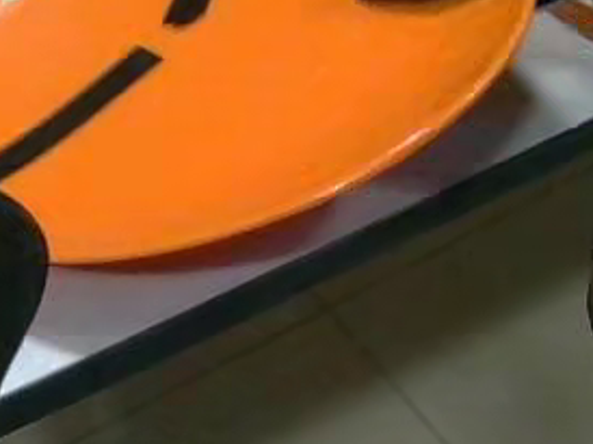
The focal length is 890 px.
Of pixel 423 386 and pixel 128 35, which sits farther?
pixel 423 386

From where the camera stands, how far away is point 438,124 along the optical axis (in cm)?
22.8

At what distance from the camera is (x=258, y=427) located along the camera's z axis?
965 millimetres

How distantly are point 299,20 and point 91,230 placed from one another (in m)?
0.11

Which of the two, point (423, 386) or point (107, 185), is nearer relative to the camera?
point (107, 185)

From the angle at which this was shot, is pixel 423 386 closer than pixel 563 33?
No

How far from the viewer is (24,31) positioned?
13.30 inches

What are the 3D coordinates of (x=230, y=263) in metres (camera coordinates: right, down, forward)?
(-0.020, 0.012, 0.266)

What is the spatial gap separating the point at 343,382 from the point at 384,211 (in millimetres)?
743

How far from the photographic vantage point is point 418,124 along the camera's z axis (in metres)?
0.24

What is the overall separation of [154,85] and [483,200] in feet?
0.39

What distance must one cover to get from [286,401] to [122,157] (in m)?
0.74

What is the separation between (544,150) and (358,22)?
0.248 feet

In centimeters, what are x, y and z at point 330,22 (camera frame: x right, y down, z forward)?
(1.1, -6.8, 29.9)

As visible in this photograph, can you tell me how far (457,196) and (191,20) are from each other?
0.393 feet

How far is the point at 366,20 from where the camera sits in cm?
29.1

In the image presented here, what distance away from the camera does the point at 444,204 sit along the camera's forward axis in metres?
0.29

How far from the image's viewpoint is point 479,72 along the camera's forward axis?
0.24 m

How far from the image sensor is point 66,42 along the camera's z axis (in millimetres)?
332

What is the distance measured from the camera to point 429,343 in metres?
1.03

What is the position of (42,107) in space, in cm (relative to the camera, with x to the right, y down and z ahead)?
(-9.2, -4.1, 31.0)
